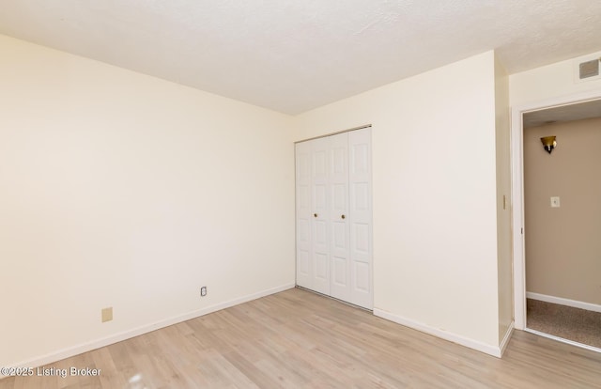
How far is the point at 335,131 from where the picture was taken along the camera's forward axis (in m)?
3.53

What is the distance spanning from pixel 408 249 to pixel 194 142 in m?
2.60

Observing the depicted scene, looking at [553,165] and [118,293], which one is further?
[553,165]

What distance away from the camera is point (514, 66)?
2.54m

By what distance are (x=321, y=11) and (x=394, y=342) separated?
8.98ft

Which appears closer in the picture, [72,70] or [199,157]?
[72,70]

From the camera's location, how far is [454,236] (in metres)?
2.49

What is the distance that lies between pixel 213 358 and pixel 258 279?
1414 millimetres

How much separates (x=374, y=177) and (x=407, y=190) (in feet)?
1.38

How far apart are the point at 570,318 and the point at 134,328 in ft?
14.7

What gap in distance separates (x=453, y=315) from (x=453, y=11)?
2446 mm

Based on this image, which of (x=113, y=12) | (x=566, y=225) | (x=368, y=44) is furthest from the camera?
(x=566, y=225)

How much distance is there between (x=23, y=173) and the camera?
213 cm

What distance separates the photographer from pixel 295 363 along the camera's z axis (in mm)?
2184

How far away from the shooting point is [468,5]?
1727 mm

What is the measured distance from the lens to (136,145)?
2670 mm

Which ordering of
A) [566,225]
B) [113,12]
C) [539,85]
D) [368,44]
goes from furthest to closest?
[566,225]
[539,85]
[368,44]
[113,12]

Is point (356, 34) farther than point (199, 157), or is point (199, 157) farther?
point (199, 157)

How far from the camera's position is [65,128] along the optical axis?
2.30 metres

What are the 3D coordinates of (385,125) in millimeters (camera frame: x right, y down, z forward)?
(939, -763, 2998)

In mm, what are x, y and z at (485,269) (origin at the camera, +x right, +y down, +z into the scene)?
(1574, 637, 2314)

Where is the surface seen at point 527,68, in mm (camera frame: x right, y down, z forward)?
(2155, -1200, 2578)

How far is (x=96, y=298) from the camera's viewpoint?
2.41 meters
